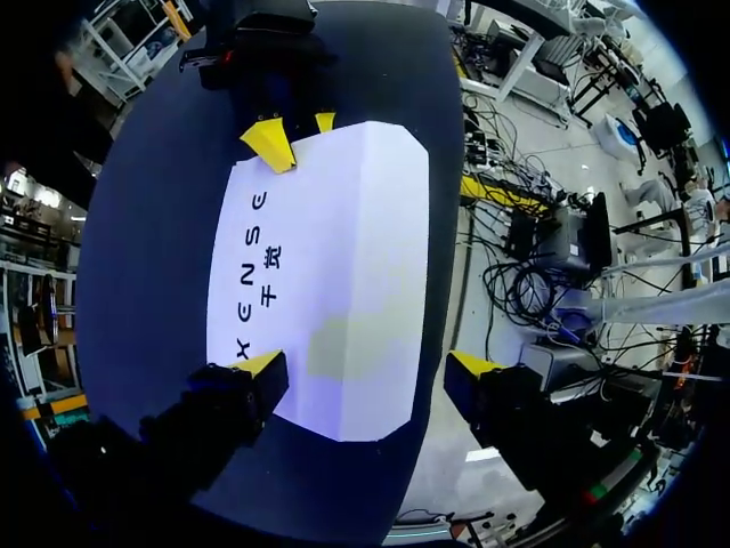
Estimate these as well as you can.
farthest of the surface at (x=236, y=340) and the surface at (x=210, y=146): The surface at (x=210, y=146)
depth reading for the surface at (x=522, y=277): 848mm
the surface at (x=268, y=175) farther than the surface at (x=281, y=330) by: 27mm
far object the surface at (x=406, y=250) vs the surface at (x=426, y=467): The surface at (x=426, y=467)
